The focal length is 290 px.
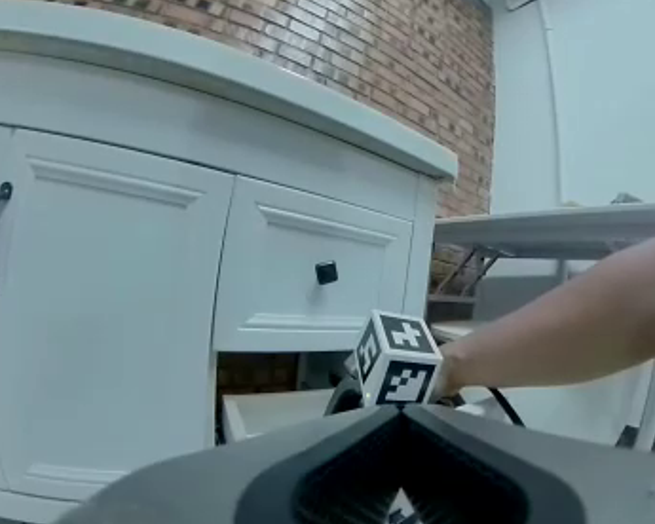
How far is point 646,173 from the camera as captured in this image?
2.051ft

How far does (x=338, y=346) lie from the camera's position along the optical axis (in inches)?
16.64

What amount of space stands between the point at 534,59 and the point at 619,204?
49.43 inches

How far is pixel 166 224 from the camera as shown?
32.6 cm

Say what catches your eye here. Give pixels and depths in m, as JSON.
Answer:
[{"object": "drawer", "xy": [274, 412], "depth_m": 0.404}]

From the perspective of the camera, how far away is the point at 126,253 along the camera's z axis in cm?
30.9

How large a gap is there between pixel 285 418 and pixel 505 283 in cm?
107.2

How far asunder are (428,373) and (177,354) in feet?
0.95

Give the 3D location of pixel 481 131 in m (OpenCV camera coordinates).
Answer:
(0.731, -0.646, 1.190)

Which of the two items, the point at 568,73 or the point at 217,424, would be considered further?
the point at 568,73

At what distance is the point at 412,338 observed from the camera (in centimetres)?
27.4

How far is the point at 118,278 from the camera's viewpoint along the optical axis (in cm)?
30.6

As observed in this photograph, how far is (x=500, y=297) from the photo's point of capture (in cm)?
109.4

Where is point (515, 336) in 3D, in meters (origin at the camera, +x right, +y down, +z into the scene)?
(0.174, 0.073, 0.229)

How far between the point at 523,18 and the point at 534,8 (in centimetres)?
8.8

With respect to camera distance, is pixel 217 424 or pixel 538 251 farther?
pixel 538 251

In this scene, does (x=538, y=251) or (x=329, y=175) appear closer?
(x=329, y=175)

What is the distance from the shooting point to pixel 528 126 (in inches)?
42.16
